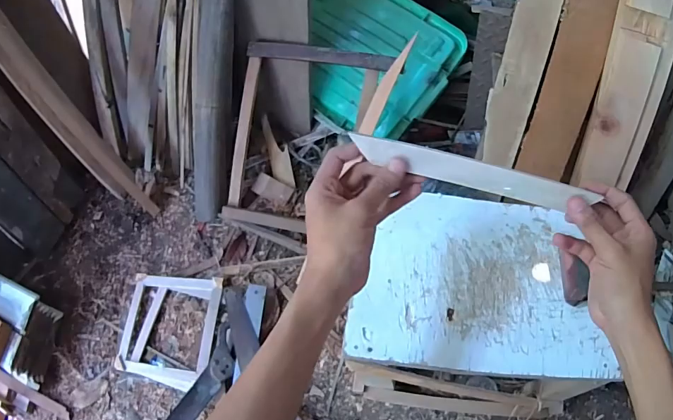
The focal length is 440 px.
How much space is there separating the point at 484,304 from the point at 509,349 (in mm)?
63

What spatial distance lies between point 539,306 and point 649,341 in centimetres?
21.3

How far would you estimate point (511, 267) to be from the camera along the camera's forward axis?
50.8 centimetres

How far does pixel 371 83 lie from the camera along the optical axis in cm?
92.2

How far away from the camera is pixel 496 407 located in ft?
2.358

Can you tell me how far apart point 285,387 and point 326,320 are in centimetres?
6.1

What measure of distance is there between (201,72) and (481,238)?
28.05 inches

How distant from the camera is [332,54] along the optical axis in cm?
90.9

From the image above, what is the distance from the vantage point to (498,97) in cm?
80.8

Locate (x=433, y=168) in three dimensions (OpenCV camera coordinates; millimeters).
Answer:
(81, -36, 360)

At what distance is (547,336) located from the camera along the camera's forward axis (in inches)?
17.89

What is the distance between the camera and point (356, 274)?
34.0 centimetres

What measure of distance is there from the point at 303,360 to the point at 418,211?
0.303 metres

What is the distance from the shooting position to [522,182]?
34.4cm

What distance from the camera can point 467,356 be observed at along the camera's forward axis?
458mm

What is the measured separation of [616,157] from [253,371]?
0.786m

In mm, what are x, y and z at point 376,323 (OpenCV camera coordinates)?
(45, 132, 493)

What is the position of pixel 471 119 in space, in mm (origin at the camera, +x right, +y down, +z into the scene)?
(334, -232, 1042)
